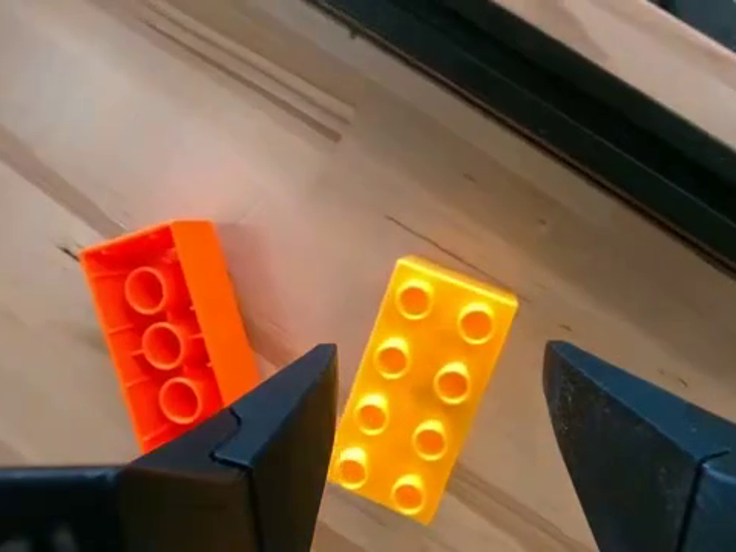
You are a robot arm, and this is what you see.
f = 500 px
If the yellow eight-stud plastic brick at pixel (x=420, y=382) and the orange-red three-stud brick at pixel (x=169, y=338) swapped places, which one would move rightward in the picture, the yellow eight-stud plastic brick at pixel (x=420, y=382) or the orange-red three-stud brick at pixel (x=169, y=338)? The orange-red three-stud brick
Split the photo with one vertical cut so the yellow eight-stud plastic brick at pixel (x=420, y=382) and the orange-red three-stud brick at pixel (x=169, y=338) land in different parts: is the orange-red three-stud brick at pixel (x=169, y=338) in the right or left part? Left
